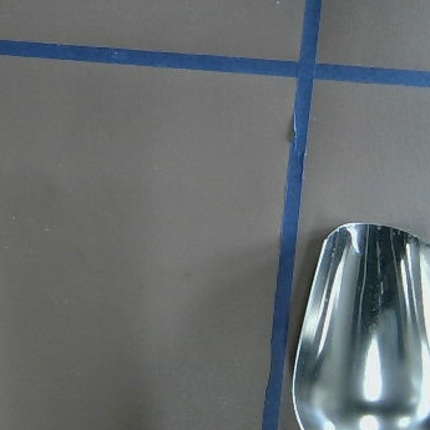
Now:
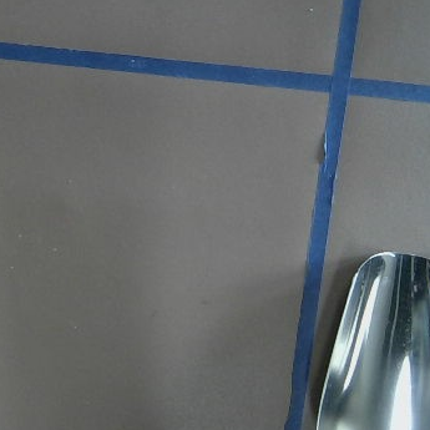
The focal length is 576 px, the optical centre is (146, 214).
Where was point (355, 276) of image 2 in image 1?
[323, 247]
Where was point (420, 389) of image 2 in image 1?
[389, 349]
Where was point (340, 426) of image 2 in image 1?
[317, 388]
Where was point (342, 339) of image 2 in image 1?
[313, 307]
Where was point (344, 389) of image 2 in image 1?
[319, 353]
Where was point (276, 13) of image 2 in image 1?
[245, 6]
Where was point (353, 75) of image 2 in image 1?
[318, 61]
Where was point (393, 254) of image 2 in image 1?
[359, 225]
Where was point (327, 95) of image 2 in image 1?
[294, 79]
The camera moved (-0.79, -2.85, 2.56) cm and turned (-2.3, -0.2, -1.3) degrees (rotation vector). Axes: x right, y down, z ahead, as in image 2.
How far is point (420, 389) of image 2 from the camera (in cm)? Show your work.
Same point in image 1: (389, 349)
Lens distortion: small
Corrected for the turn = (389, 349) rotated by (2.3, 0.2, 1.3) degrees = (386, 330)
Shift in y = 330 - 389 = -59 px
Pixels from centre = 330 - 214 = 116 px
Depth = (focal length * move down - pixels from centre * move ahead) / shift = (576 * (-2.85) - 116 * 2.56) / (-59) = (-1641.6 - 296.96) / (-59) = -1938.56 / (-59) = 32.9 cm
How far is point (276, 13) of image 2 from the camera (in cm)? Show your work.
Same point in image 1: (245, 6)
Lens distortion: small
Corrected for the turn = (245, 6) rotated by (2.3, 0.2, 1.3) degrees = (254, -18)
Shift in y = -18 - 13 = -31 px
Pixels from centre = -18 - 214 = -232 px
Depth = (focal length * move down - pixels from centre * move ahead) / shift = (576 * (-2.85) - (-232) * 2.56) / (-31) = (-1641.6 - (-593.92)) / (-31) = -1047.68 / (-31) = 33.8 cm
